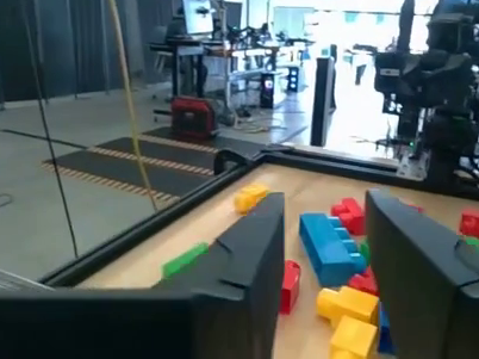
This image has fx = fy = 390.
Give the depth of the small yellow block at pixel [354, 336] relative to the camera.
329 mm
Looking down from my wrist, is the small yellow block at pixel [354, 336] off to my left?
no
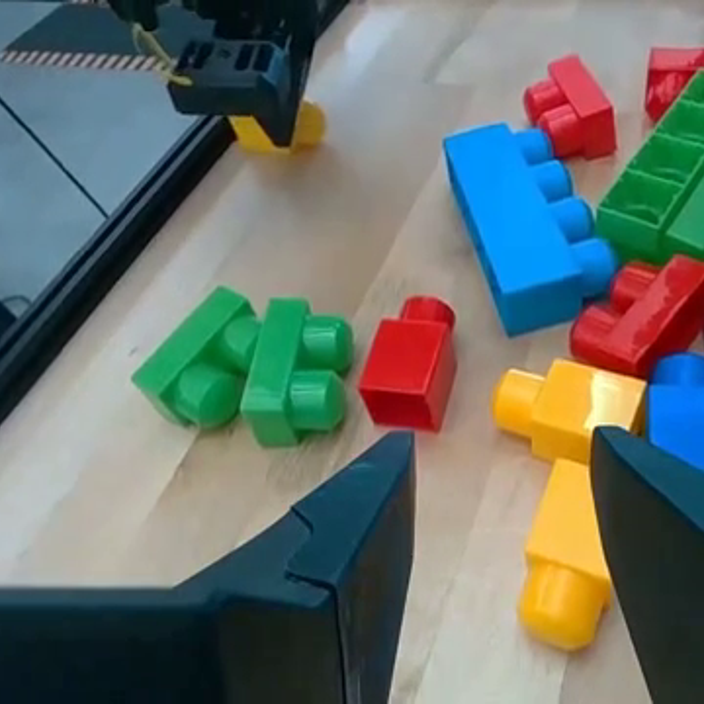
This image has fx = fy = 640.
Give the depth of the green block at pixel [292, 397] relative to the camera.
275 mm
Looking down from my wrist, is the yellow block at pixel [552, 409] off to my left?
no
